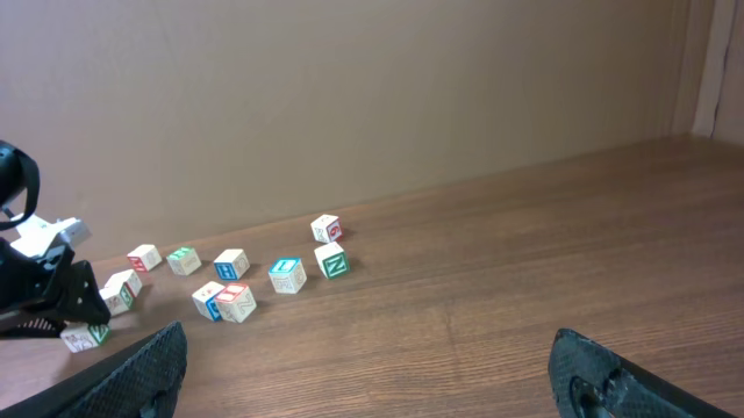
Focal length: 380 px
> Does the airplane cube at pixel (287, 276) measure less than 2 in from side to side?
Yes
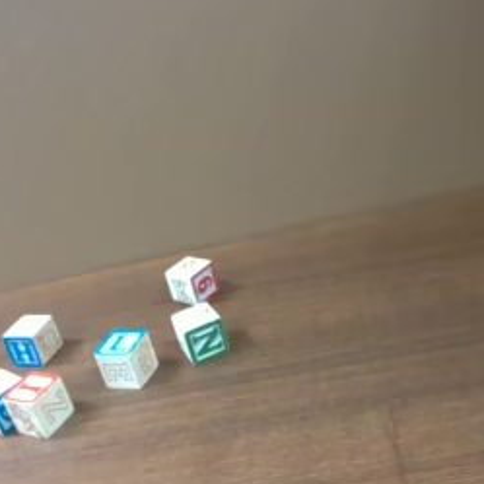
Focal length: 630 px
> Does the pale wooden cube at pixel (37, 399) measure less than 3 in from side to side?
Yes
